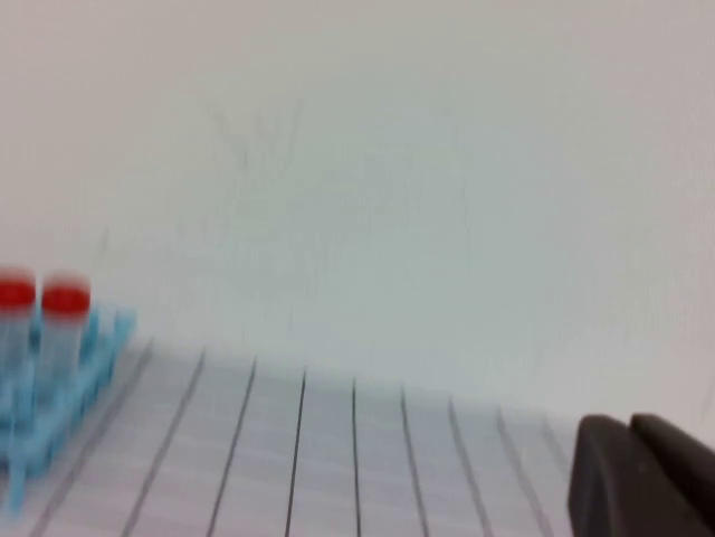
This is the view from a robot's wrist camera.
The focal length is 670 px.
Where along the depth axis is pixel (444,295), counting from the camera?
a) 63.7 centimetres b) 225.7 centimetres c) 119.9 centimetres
a
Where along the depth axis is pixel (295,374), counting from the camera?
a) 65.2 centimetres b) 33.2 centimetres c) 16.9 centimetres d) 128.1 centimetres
a
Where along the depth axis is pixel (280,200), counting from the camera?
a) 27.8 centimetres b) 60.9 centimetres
b
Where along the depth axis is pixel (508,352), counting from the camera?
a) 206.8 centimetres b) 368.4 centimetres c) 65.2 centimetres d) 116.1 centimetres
c
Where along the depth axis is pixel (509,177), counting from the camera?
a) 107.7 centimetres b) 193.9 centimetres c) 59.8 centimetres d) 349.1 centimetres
c
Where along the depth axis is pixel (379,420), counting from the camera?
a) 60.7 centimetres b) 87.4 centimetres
a
